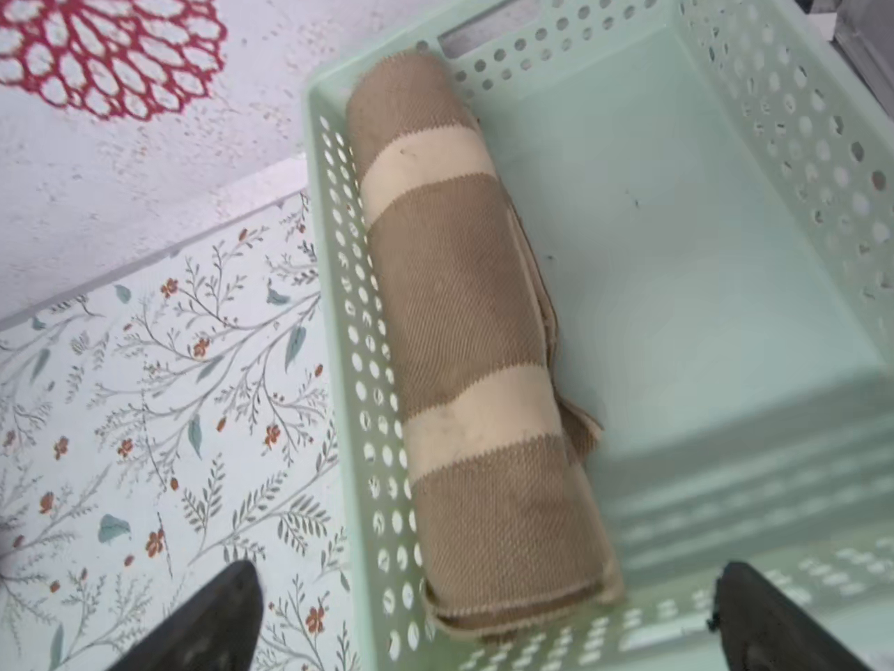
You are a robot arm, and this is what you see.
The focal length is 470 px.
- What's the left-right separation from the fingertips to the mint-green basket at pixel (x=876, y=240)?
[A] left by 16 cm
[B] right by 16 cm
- [B] right by 16 cm
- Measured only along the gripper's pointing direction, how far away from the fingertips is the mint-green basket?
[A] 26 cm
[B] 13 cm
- [B] 13 cm
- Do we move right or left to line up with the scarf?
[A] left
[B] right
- [A] left
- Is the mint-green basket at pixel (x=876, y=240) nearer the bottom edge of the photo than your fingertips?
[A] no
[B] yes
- [A] no
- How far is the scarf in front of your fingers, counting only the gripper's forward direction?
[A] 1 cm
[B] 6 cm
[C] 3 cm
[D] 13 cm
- [D] 13 cm
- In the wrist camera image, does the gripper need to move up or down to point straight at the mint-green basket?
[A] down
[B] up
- [B] up
